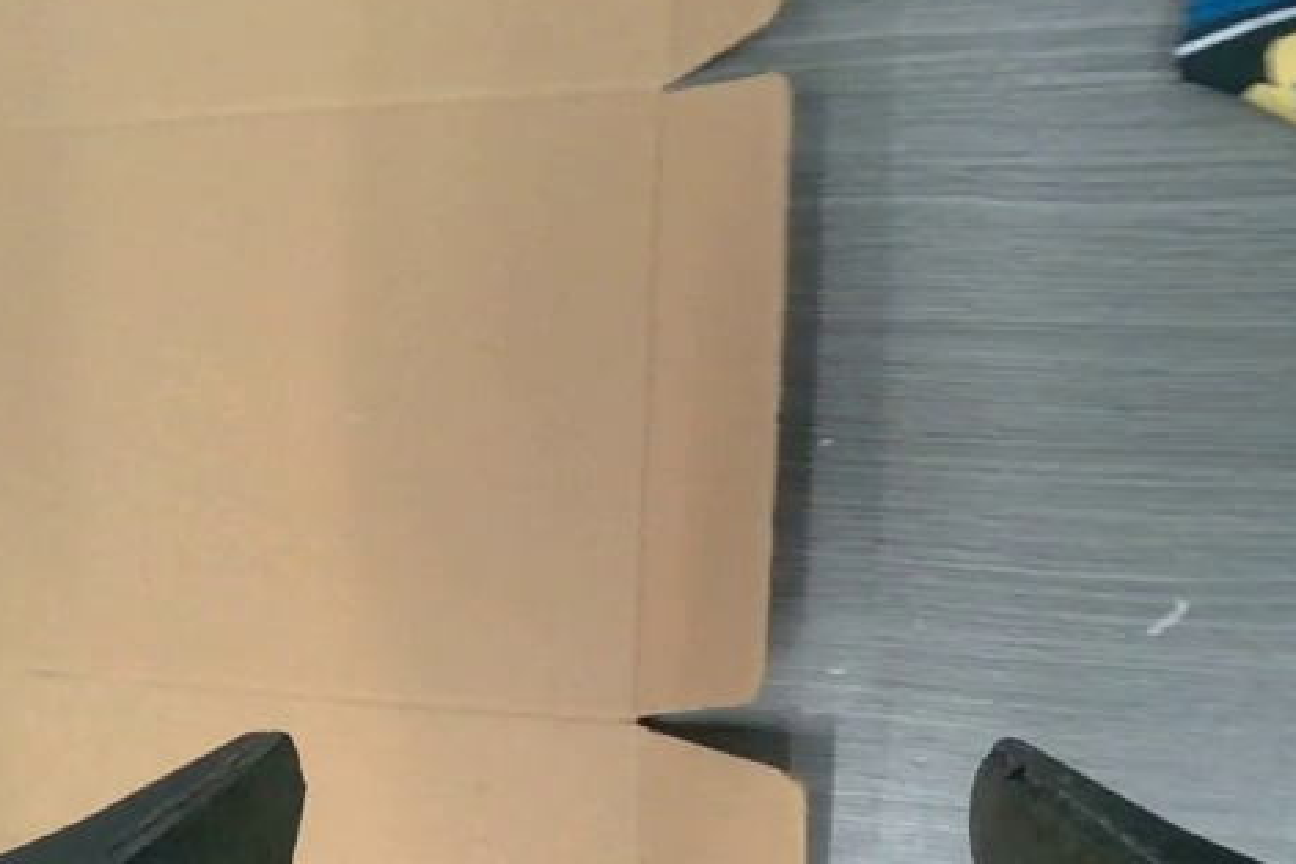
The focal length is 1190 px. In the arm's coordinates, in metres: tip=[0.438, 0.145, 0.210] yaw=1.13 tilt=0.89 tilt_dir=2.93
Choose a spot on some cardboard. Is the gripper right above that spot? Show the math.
Cardboard: pixel (262, 353)
Going straight down, the gripper lands at: (820, 666)
Error right in the picture: about -0.175 m
Error up in the picture: about 0.096 m
Picture right, in the arm's axes = (cos(yaw), sin(yaw)) = (cos(1.13), sin(1.13)) = (0.427, 0.904)
Picture up, in the arm's axes = (-sin(yaw), cos(yaw)) = (-0.904, 0.427)
Move = error right * picture right + error up * picture up = -0.175 * (0.427, 0.904) + 0.096 * (-0.904, 0.427) = (-0.162, -0.117) m
Goal = tip + move = (0.438, 0.145) + (-0.162, -0.117) = (0.276, 0.028) m
Distance to move = sqrt((-0.162)^2 + (-0.117)^2) = 0.200 m
Lined up (within 0.02 m)? 0.200 >= 0.02, so no
